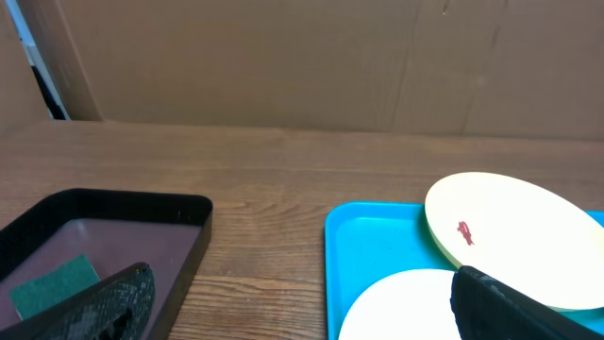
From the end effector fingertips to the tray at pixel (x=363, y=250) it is 251 millimeters.
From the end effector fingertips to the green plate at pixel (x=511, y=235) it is 346 millimeters.
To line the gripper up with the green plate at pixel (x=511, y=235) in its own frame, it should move 236 millimeters to the right and 146 millimeters down.
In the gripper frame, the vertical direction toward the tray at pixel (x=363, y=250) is down.
